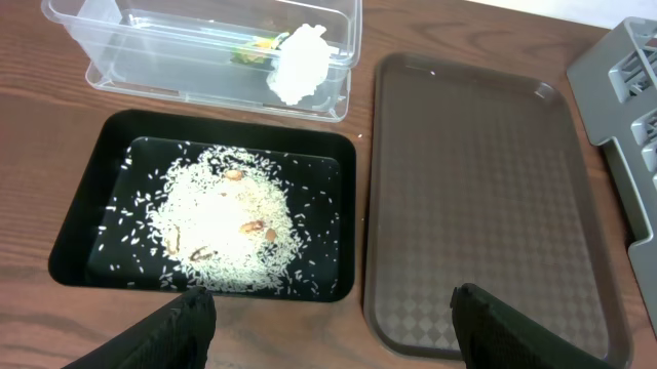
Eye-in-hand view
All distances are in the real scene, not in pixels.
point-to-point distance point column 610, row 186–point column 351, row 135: 0.374 metres
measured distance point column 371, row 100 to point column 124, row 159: 0.316 metres
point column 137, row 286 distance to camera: 0.323 metres
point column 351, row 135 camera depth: 0.436 metres
